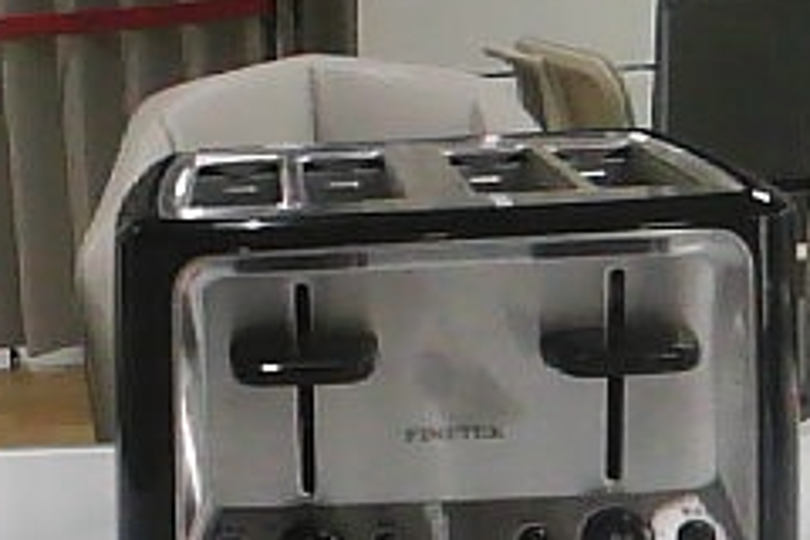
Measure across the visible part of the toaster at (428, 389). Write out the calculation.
Actual size ≈ 25.3 cm
Opposite edges: (119, 396), (794, 382)
Size in the image = √((794 - 119)² + (396 - 382)²) = 675 px
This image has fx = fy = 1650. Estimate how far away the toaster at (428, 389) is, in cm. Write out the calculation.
Depth = focal length × actual size / size in the image = 1650 × 25.3 / 675 = 61.8 cm
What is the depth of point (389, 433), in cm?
62.3
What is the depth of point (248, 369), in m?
0.607
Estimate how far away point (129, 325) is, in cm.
61.8
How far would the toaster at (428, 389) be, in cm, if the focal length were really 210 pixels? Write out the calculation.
Depth = focal length × actual size / size in the image = 210 × 25.3 / 675 = 7.9 cm
